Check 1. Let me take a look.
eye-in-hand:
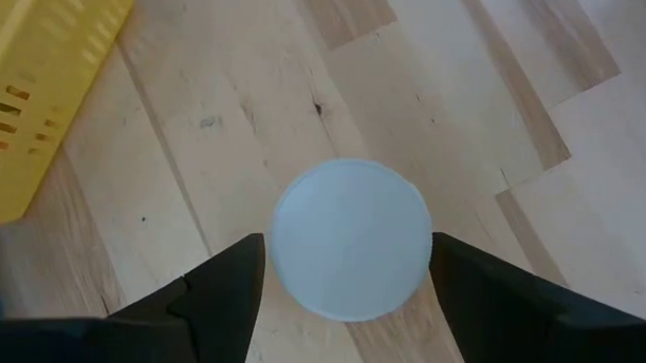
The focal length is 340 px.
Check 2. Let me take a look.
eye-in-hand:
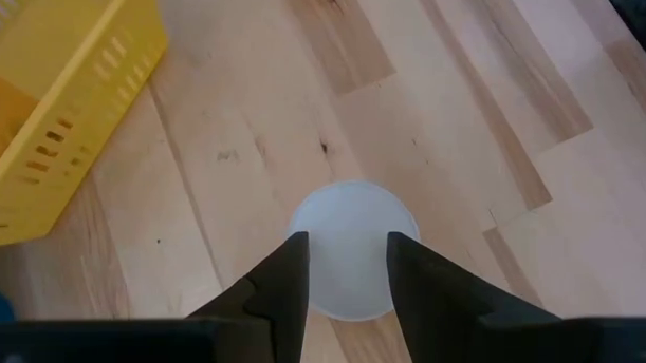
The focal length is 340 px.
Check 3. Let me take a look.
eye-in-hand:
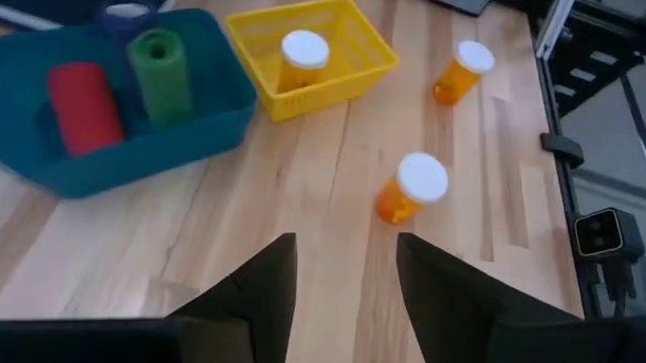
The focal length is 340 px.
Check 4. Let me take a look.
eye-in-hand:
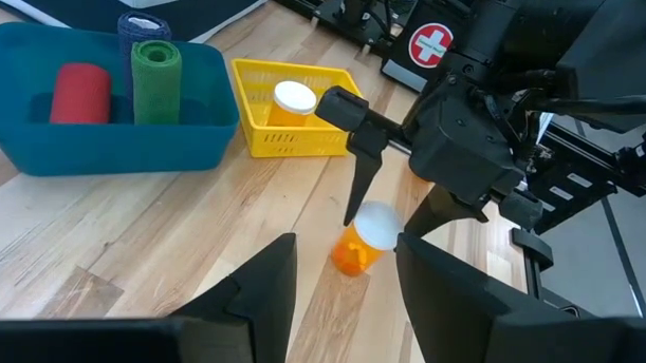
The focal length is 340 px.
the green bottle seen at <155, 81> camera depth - 27.0 centimeters
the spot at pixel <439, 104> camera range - 21.3 centimeters
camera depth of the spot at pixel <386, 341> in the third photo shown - 28.7 centimeters
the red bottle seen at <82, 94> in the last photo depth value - 30.3 centimeters
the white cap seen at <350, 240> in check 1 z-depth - 9.5 centimeters
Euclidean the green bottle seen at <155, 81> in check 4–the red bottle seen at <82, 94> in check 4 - 8.9 centimeters
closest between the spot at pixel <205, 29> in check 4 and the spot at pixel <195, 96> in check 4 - the spot at pixel <195, 96> in check 4
